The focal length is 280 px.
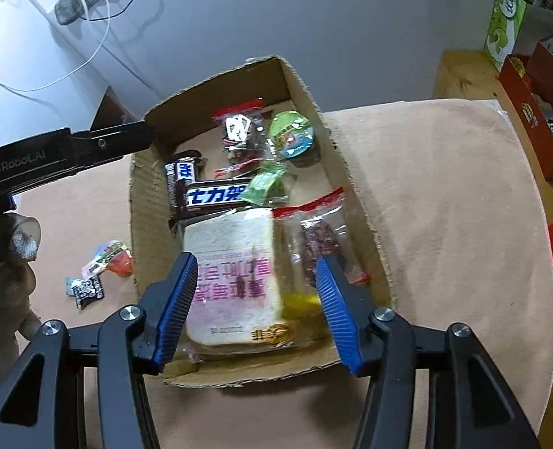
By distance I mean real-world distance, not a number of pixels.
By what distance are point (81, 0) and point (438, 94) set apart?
985mm

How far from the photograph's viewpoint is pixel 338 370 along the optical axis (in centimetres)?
19.6

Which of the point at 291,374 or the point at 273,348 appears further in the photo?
the point at 273,348

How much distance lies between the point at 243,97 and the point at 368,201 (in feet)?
0.54

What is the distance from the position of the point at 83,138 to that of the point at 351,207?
0.17m

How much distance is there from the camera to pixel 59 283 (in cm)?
29.5

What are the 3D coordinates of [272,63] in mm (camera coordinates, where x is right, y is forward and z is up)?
(-2, 234, 154)

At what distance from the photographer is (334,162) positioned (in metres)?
0.20

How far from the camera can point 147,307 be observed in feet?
0.27

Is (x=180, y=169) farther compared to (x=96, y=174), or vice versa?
(x=96, y=174)

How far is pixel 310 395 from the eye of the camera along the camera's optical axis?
194mm

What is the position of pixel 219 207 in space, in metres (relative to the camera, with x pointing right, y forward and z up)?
(-0.048, 0.230, 0.014)

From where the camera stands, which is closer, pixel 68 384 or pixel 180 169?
pixel 68 384

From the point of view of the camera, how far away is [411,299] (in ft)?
0.65

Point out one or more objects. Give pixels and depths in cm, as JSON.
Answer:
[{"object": "chocolate bar", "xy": [208, 194], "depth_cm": 23.1}, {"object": "cardboard box", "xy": [347, 180], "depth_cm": 18.4}, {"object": "bread pack", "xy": [235, 279], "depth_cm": 19.8}, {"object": "jelly cup", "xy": [293, 135], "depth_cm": 23.6}, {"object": "desk", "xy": [441, 194], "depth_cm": 21.5}]

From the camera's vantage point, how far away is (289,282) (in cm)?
19.7

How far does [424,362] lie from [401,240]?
157mm

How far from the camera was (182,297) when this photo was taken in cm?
9.8
